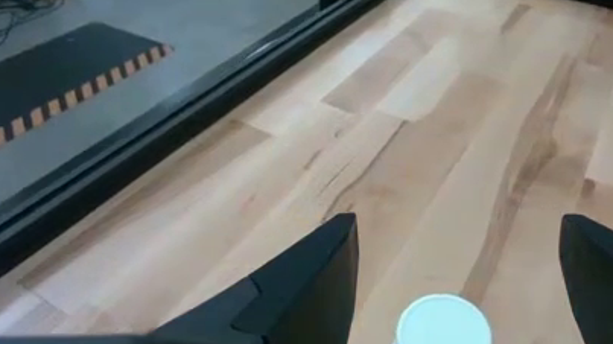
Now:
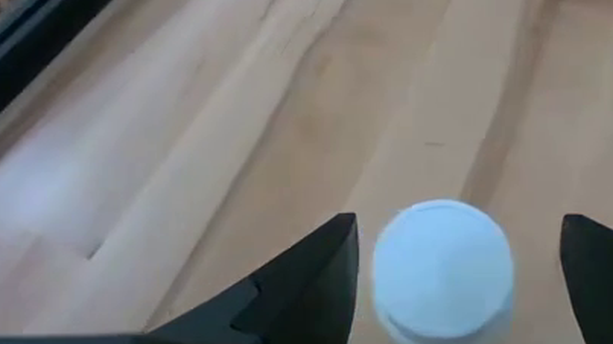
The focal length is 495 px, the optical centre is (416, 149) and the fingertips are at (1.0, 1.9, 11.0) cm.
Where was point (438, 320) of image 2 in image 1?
out of view
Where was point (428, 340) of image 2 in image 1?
out of view
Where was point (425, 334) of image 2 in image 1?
out of view
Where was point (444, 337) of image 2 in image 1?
out of view
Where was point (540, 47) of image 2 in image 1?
[515, 214]
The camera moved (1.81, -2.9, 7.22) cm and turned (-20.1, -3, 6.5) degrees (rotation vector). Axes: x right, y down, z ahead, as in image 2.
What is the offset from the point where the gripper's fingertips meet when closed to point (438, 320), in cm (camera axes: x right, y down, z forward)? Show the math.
Match in image 1: out of view, so can't triangulate
Depth ≈ 11.9 cm
Right of the camera = (x − centre x) × depth / focal length = (438 − 416) × 11.9 / 495 = 0.5 cm
Down from the camera = (y − centre y) × depth / focal length = (320 − 149) × 11.9 / 495 = 4.1 cm
From the fingertips = (right, down, depth) − fingertips = (0.5, 4.1, 11.9) − (1.0, 1.9, 11.0) = (-0.5, 2.2, 0.9) cm
Between the fingers? no
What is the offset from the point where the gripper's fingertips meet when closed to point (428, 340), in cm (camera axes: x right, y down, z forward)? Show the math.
Match in image 1: out of view, so can't triangulate
Depth ≈ 11.9 cm
Right of the camera = (x − centre x) × depth / focal length = (428 − 416) × 11.9 / 495 = 0.3 cm
Down from the camera = (y − centre y) × depth / focal length = (340 − 149) × 11.9 / 495 = 4.6 cm
From the fingertips = (right, down, depth) − fingertips = (0.3, 4.6, 11.9) − (1.0, 1.9, 11.0) = (-0.7, 2.7, 0.9) cm
Between the fingers? no
